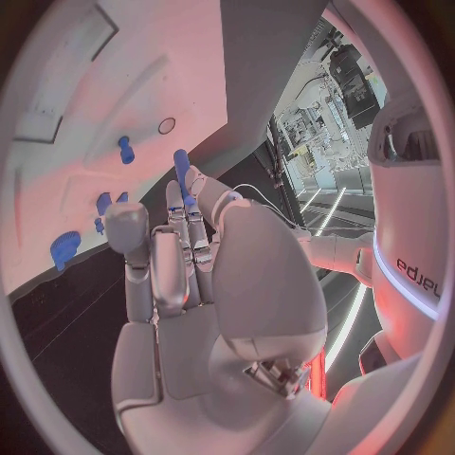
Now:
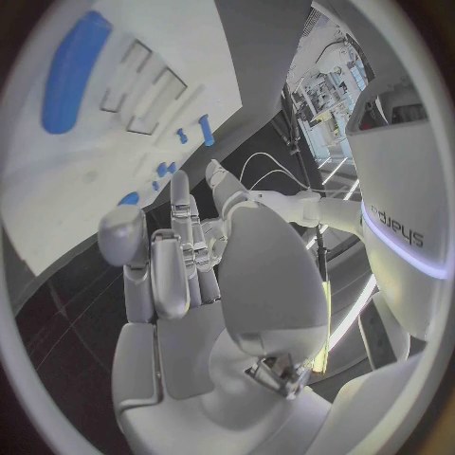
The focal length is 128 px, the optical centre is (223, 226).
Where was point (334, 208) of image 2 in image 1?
[327, 247]
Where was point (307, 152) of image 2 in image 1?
[287, 184]
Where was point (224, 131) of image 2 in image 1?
[201, 156]
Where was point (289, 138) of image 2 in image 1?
[273, 171]
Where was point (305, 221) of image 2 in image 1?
hidden
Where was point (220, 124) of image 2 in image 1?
[198, 143]
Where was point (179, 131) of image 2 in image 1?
[123, 140]
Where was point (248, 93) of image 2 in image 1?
[238, 102]
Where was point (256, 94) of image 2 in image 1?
[247, 108]
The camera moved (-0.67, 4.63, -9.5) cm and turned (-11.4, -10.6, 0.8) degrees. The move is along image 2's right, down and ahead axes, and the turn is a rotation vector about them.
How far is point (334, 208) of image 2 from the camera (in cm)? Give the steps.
Match in image 1: (327, 247)
Lens distortion: too large to triangulate
Depth by eye ≈ 35.7 cm
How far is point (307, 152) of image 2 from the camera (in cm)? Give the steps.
Match in image 1: (287, 184)
Lens distortion: too large to triangulate
Depth by eye ≈ 107.3 cm
